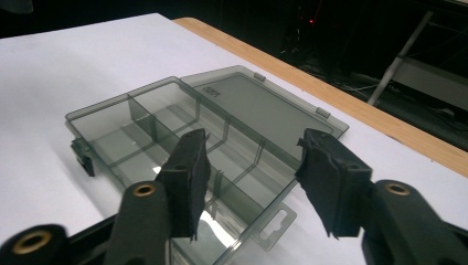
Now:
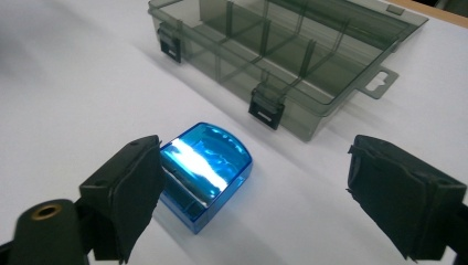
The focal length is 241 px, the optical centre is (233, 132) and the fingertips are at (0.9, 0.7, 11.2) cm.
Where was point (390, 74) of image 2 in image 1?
[289, 213]
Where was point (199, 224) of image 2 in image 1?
out of view
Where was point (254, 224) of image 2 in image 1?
out of view
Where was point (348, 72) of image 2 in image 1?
[267, 190]
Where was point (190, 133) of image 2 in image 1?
out of view
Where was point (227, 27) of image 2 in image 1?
[153, 132]
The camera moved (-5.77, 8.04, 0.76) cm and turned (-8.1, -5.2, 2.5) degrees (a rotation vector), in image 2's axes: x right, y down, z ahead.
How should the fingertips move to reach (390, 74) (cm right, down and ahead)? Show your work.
Same point in image 1: (289, 213)
Lens distortion: small
With the camera's turn undone = (289, 213) rotated by (8.1, 5.2, -2.5) degrees = (313, 175)
Parallax in y = 175 - 74 = 101 px
Pixels from centre = 175 - 132 = 43 px
Depth = (focal length * move down - pixels from centre * move ahead) / parallax = (241 * 8.04 - 43 * 0.76) / 101 = (1937.64 - 32.68) / 101 = 1904.96 / 101 = 18.9 cm
Right of the camera = (x - centre x) * depth / focal length = (390 - 233) * 18.9 / 241 = 12.3 cm
Down from the camera = (y - centre y) * depth / focal length = (74 - 132) * 18.9 / 241 = -4.5 cm
From the fingertips = (right, down, depth) - fingertips = (12.3, -4.5, 18.9) - (0.9, 0.7, 11.2) = (11.4, -5.2, 7.7) cm
Between the fingers? no
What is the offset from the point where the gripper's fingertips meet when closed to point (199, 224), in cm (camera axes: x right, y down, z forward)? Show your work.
Same point in image 1: out of view, so can't triangulate
Depth by eye: about 13.0 cm
Right of the camera = (x - centre x) * depth / focal length = (199 - 233) * 13.0 / 241 = -1.8 cm
Down from the camera = (y - centre y) * depth / focal length = (224 - 132) * 13.0 / 241 = 5.0 cm
From the fingertips = (right, down, depth) - fingertips = (-1.8, 5.0, 13.0) - (0.9, 0.7, 11.2) = (-2.7, 4.3, 1.8) cm
Between the fingers? no
